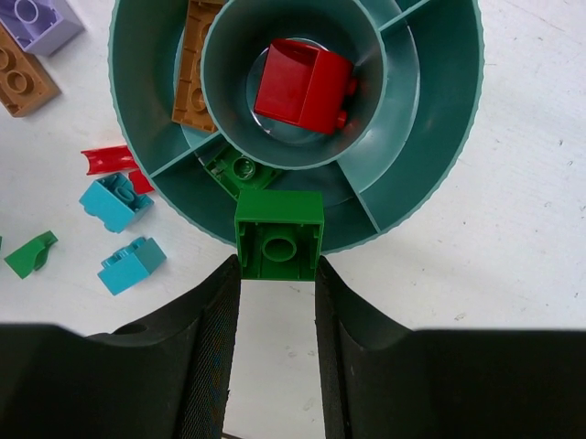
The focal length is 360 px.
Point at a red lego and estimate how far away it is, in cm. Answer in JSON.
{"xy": [306, 82], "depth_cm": 14.9}
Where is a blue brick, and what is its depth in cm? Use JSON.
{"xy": [111, 200], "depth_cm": 22.3}
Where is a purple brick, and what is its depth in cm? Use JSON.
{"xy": [41, 25], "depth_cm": 20.8}
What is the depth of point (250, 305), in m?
0.278
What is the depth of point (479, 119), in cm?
23.6
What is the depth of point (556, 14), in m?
0.217
